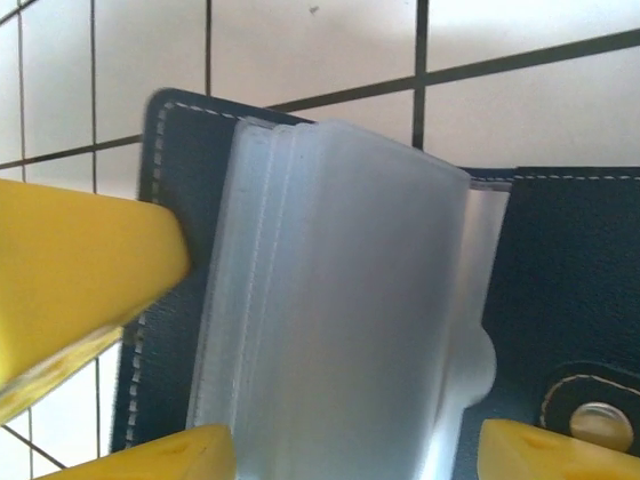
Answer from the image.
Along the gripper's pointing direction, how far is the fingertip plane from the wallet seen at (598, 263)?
~0.9 inches
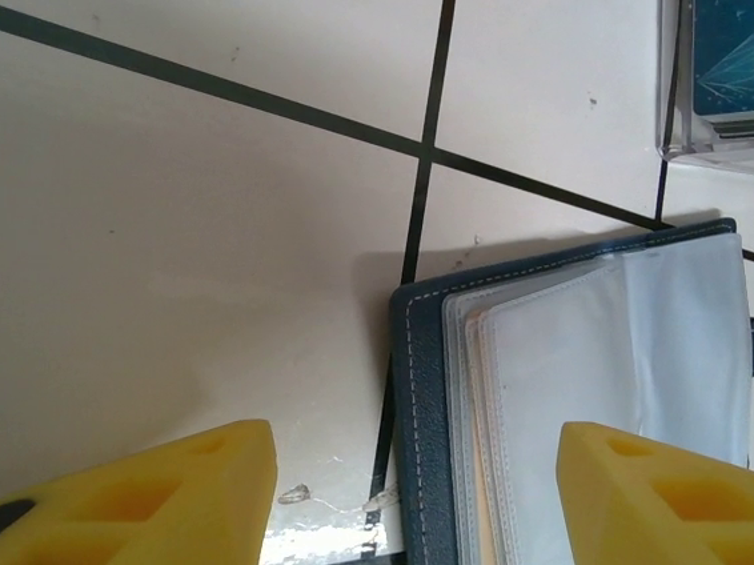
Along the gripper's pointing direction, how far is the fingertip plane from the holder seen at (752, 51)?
~4.5 inches
